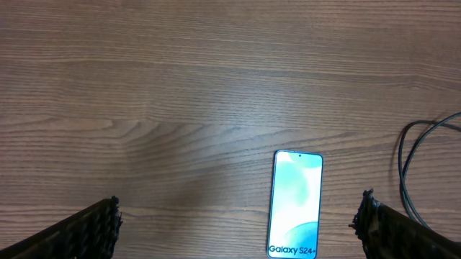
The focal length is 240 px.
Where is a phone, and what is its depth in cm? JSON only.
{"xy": [298, 165], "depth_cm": 35.1}
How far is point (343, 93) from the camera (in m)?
0.378
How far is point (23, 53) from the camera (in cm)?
33.2
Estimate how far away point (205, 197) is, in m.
0.342
